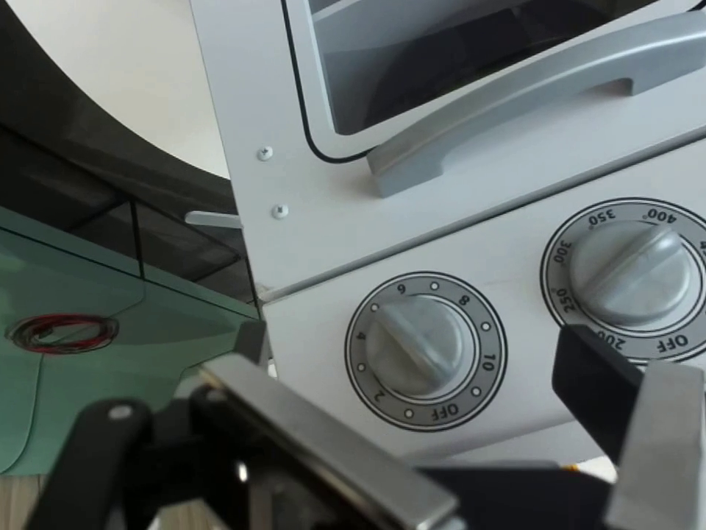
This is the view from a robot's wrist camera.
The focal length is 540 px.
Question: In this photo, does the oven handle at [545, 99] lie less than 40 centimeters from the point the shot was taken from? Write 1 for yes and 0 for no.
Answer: 1

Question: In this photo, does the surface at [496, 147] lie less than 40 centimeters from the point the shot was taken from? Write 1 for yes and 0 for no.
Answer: 1

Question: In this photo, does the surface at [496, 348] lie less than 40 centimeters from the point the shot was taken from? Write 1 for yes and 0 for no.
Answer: 1

